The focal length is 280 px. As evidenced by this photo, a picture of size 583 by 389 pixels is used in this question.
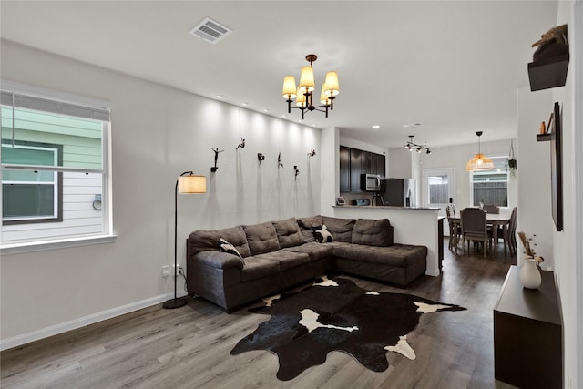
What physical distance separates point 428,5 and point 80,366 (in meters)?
3.94

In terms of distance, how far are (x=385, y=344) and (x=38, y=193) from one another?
3753 mm

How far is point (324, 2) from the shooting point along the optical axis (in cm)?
209

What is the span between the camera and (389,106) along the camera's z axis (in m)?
4.61

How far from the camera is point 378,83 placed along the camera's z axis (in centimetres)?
366

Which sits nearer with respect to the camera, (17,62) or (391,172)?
(17,62)

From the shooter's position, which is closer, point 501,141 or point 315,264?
point 315,264

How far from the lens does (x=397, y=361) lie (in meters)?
2.29

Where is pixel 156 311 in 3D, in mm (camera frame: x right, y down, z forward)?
(-1604, 1383, 3352)

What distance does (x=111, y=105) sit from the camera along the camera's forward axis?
10.6ft

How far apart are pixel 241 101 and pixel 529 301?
13.3 ft

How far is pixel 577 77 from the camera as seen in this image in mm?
1032

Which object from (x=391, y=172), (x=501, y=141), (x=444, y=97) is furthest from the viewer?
(x=391, y=172)

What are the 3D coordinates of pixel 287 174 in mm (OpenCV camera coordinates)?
(-79, -384, 5414)

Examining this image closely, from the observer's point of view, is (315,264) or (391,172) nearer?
(315,264)

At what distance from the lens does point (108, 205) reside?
128 inches

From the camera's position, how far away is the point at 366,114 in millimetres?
5082

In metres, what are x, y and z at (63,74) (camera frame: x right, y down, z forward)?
(-2.36, -1.24, 2.92)

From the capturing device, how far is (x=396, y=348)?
2.47 meters

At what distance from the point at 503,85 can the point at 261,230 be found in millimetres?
3914

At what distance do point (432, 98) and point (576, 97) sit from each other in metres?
3.60

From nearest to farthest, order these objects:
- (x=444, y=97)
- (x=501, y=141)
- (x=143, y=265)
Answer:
(x=143, y=265)
(x=444, y=97)
(x=501, y=141)

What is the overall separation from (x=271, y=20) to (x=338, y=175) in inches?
164
